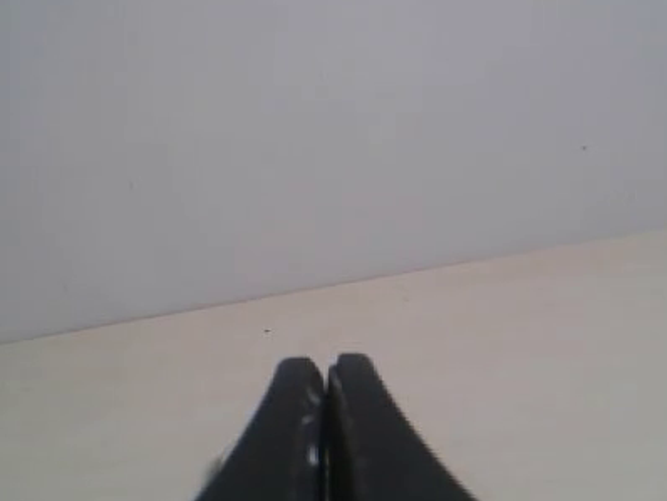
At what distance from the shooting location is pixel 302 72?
25.16 inches

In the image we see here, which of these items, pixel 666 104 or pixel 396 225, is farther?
pixel 396 225

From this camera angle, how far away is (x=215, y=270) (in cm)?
72.2

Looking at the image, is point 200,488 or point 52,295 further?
point 52,295

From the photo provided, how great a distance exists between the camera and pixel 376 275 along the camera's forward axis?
2.328ft

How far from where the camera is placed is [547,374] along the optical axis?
0.54 meters

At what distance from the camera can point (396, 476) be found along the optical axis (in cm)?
8.8

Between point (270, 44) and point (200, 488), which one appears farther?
point (270, 44)

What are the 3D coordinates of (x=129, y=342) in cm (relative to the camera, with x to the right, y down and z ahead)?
(-17.5, 7.9, 71.4)

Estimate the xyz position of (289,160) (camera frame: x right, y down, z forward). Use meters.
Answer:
(-0.036, -0.074, 0.672)

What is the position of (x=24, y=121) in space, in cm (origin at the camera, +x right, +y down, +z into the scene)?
(-25.9, -10.8, 68.2)

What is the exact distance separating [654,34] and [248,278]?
0.38 m

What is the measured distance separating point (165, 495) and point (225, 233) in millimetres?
252

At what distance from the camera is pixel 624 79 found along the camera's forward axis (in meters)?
0.62

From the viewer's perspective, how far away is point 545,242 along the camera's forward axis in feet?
2.24

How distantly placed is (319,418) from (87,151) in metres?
0.63

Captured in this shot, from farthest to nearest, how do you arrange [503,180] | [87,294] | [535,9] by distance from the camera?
[87,294] > [503,180] > [535,9]

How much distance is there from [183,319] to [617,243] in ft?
1.22

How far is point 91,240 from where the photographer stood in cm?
72.3

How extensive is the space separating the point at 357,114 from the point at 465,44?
0.324ft

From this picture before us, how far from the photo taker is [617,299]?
1.961ft

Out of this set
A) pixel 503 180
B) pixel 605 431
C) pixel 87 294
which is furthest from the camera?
pixel 87 294

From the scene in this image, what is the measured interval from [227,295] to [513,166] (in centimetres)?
27.0
